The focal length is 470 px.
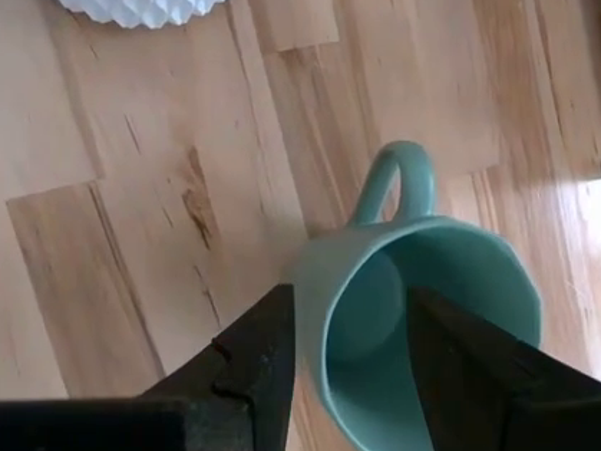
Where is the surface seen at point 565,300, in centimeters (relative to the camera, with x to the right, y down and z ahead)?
(17.2, 4.9, 29.5)

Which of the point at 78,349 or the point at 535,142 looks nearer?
the point at 78,349

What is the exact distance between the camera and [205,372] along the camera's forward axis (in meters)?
0.06

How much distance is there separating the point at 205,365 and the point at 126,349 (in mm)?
180

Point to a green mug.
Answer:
(367, 316)

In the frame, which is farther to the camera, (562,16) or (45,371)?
(562,16)

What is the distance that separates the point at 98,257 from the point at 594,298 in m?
0.30

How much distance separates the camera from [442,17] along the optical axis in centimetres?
26.6

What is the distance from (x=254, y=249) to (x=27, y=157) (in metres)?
0.11

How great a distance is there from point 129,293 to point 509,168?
0.23 meters

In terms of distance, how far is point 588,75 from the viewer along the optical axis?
29.4 cm

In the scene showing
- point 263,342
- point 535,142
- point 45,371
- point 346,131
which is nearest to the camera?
point 263,342

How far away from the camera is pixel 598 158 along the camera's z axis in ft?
0.98

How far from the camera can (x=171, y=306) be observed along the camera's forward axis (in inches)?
9.13

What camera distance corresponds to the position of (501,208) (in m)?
0.28

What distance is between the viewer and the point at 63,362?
220 millimetres

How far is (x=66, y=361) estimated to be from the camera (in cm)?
22.0

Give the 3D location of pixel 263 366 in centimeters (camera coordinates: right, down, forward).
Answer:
(-0.5, 2.0, 6.6)
